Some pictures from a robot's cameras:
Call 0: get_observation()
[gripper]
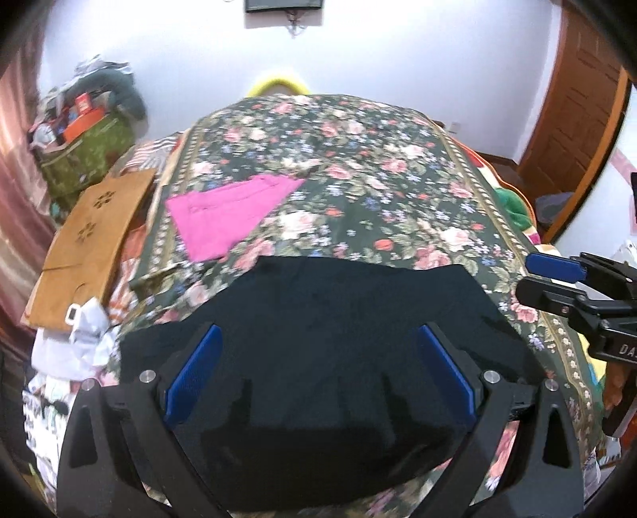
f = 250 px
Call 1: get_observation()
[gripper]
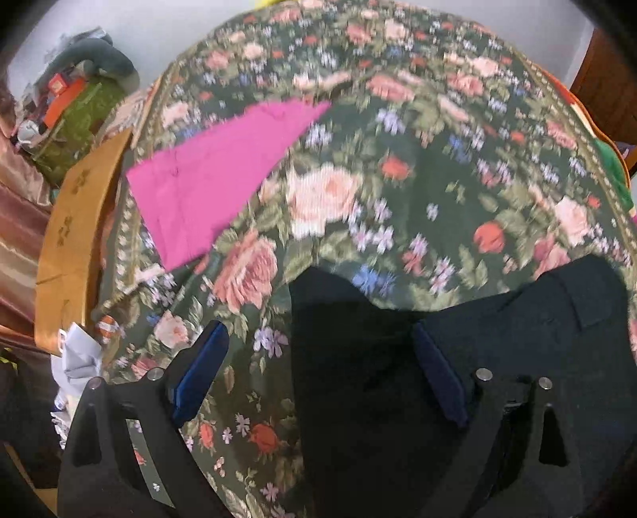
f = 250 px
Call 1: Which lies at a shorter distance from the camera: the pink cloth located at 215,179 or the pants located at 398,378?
pants
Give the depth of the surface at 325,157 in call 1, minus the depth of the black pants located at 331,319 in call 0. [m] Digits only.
-0.053
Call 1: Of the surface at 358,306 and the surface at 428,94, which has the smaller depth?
surface at 358,306
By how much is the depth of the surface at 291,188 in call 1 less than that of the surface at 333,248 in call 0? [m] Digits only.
0.154
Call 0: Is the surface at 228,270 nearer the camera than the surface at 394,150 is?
Yes
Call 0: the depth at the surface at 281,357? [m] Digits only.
0.201
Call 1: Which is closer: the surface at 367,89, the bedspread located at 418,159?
bedspread located at 418,159
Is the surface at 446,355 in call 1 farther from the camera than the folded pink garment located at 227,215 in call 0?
No
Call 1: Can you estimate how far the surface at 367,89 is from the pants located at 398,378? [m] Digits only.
0.233
